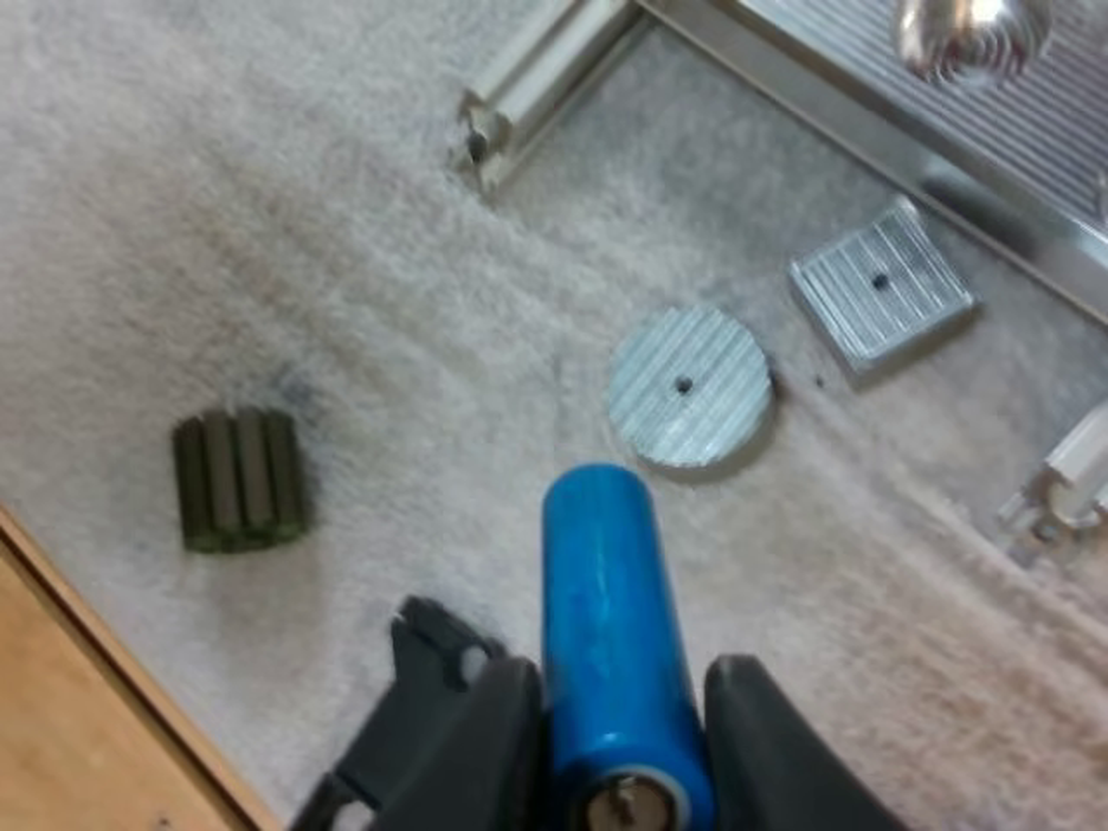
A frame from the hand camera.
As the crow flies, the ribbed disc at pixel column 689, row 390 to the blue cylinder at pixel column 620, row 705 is 21.6cm.
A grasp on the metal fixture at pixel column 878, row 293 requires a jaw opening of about 3.9cm.
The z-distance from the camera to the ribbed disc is 31.3cm.
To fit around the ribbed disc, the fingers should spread 4.8cm.
